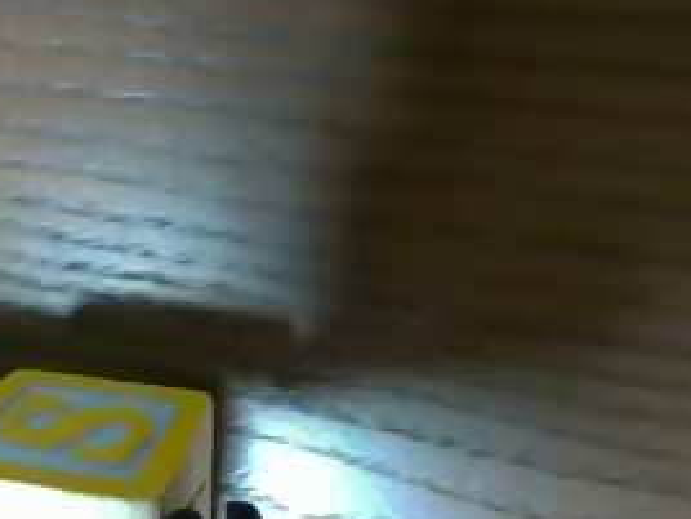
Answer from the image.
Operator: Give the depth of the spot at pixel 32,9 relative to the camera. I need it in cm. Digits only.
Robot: 10.3
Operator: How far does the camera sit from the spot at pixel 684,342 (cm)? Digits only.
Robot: 10.9
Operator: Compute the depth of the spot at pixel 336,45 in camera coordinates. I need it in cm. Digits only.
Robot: 10.2
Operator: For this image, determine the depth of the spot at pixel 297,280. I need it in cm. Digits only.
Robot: 11.0
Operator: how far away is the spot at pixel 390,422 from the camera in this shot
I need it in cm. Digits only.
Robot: 11.4
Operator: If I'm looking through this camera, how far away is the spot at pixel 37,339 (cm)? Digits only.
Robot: 11.4
